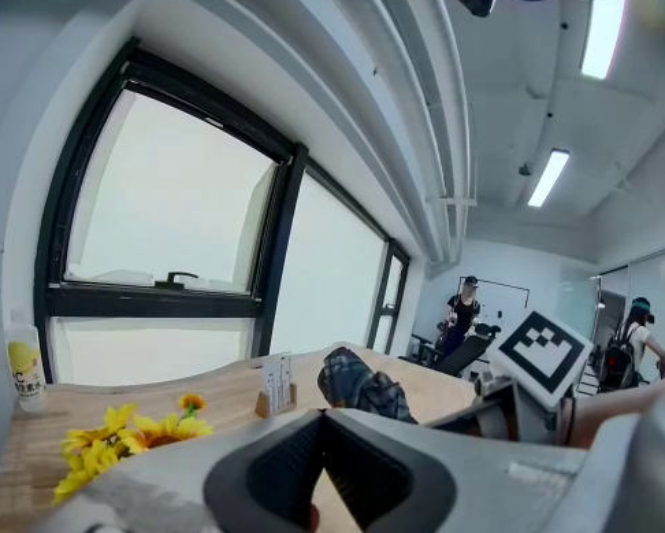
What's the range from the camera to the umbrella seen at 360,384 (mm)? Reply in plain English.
In this image, the depth of the umbrella seen at 360,384 is roughly 186 mm.
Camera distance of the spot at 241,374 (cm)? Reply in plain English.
The spot at 241,374 sits 53.3 cm from the camera.
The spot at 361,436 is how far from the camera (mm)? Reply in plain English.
The spot at 361,436 has a depth from the camera of 64 mm.
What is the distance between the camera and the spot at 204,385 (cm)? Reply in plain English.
The spot at 204,385 appears at a camera distance of 41.7 cm.
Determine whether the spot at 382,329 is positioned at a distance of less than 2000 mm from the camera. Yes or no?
no
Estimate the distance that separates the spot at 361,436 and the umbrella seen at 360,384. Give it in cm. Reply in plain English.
Taking depth into account, the spot at 361,436 and the umbrella seen at 360,384 are 13.3 cm apart.
